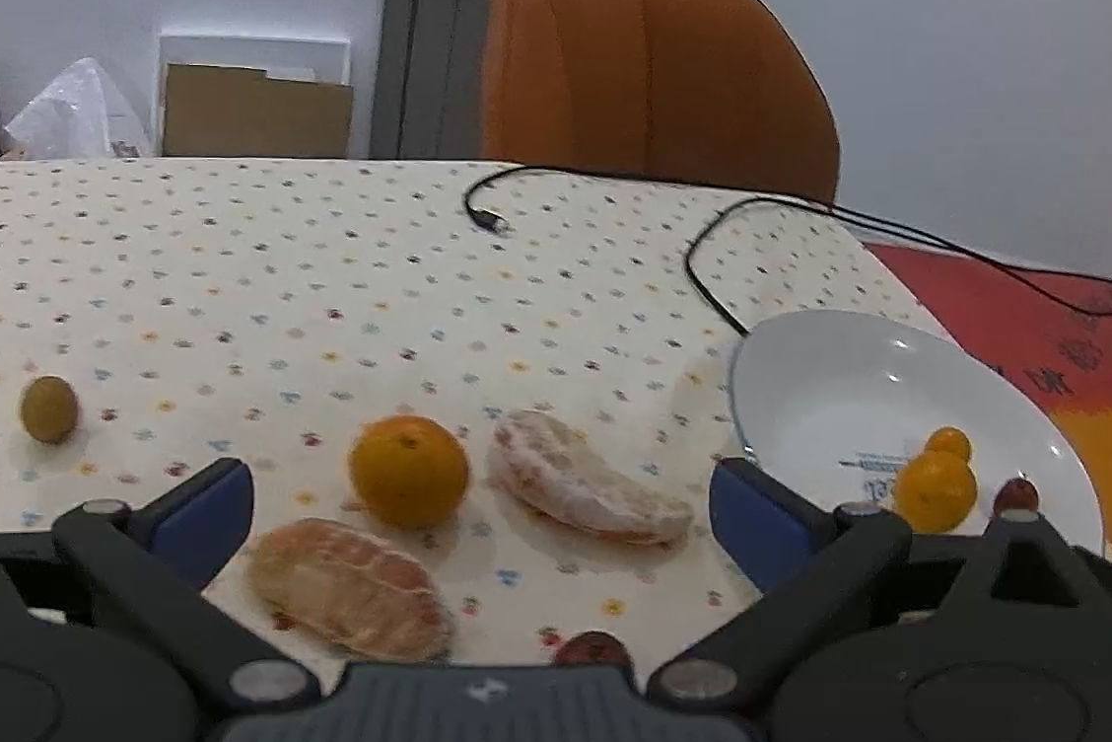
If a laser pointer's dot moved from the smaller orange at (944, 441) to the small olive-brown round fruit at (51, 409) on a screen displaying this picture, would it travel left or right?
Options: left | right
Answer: left
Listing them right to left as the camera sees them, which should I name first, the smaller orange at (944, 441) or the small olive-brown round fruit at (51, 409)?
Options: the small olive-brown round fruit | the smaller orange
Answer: the smaller orange
